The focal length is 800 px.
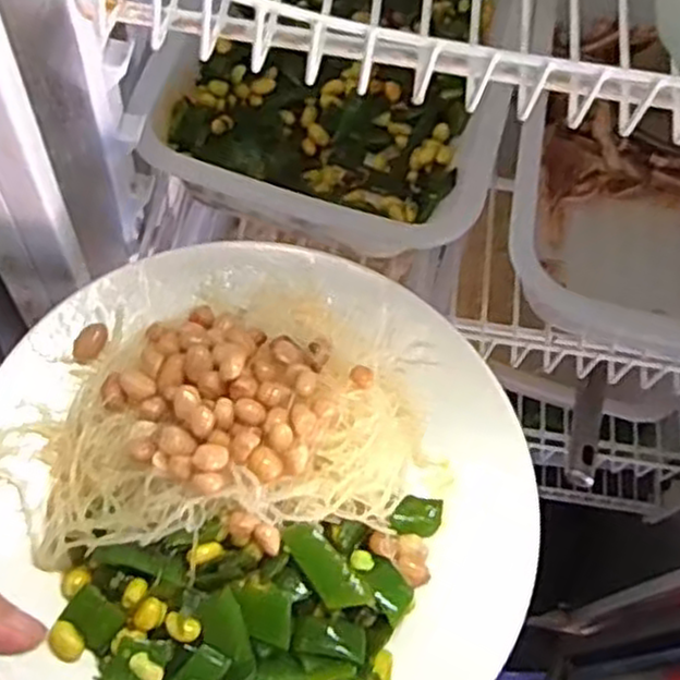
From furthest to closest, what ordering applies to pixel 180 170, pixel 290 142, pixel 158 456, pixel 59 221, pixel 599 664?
pixel 599 664 → pixel 290 142 → pixel 180 170 → pixel 59 221 → pixel 158 456

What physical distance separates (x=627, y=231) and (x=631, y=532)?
63.1cm

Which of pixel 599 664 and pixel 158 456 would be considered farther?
pixel 599 664

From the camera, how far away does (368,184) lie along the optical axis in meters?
0.53

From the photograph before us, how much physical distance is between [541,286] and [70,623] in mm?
333

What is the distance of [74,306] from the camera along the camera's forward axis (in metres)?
0.37

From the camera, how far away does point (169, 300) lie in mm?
381

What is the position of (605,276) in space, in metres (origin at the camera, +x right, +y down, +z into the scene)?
(0.171, -0.040, 0.535)

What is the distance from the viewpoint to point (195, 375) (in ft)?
1.12

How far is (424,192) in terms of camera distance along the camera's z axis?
533 mm

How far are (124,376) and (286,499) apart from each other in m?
0.09

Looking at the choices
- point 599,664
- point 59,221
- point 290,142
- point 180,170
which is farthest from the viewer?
point 599,664

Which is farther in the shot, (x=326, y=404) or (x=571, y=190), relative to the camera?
(x=571, y=190)

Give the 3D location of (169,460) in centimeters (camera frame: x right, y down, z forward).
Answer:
(-6.9, 4.9, 31.6)

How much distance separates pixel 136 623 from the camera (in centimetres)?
30.7

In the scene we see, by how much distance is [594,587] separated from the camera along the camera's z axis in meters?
1.05

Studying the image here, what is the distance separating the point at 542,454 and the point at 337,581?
397 mm

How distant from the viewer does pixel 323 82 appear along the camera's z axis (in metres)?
0.54

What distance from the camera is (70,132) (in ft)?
1.22

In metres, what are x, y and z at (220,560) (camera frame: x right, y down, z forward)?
(-0.049, 0.090, 0.315)

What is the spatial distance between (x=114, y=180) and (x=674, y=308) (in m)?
0.36

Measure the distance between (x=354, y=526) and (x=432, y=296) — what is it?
38.4cm

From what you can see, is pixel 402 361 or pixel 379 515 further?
pixel 402 361
